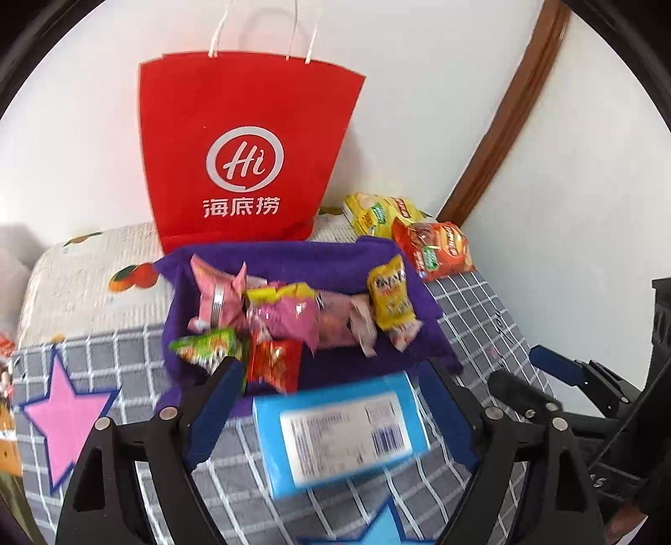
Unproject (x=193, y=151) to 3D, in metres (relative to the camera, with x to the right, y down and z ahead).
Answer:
(-0.137, -0.140, 0.204)

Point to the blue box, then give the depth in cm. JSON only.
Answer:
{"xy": [340, 432], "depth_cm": 19.8}

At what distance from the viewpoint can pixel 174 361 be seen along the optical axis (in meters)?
0.209

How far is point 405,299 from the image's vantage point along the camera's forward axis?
31.5 centimetres

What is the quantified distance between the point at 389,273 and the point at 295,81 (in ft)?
0.814

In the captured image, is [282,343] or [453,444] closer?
[453,444]

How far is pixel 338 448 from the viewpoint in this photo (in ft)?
0.620

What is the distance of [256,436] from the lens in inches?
8.80

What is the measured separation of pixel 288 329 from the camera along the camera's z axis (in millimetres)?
239

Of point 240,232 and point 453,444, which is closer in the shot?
point 453,444

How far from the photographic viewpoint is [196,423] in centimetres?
6.5

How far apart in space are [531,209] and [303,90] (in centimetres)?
58.6

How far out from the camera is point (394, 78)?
0.313 m

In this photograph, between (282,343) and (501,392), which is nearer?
(501,392)

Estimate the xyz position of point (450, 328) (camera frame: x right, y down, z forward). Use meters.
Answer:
(0.196, 0.061, 0.387)

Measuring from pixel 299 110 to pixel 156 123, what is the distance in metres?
0.143

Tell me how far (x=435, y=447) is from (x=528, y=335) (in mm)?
487

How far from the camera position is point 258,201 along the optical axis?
0.292 meters
